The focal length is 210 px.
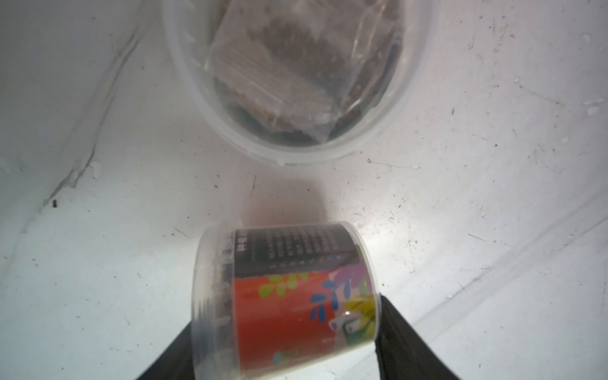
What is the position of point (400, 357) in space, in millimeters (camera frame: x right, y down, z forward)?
(35, 54, 72)

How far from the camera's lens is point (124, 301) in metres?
0.15

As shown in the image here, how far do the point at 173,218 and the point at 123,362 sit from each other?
0.405 feet

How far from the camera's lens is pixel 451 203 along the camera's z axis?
129 millimetres

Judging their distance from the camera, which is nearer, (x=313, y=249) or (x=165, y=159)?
(x=313, y=249)

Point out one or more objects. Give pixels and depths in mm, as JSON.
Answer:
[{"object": "red tub", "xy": [296, 288], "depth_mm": 76}]

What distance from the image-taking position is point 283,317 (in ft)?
0.24

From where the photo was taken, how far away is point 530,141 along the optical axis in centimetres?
12.0

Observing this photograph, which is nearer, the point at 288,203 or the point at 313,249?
the point at 313,249

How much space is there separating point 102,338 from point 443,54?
11.06 inches

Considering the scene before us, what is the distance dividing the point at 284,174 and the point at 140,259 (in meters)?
0.11

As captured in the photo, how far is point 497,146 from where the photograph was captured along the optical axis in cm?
12.1

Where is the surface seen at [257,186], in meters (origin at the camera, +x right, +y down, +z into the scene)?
(-0.025, 0.000, 0.129)

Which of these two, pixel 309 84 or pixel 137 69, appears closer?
pixel 309 84

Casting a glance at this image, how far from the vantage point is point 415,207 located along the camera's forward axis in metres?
0.13

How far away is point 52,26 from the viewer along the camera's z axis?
110 millimetres

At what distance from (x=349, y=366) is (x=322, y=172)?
0.14 m

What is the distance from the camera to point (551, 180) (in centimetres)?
12.5
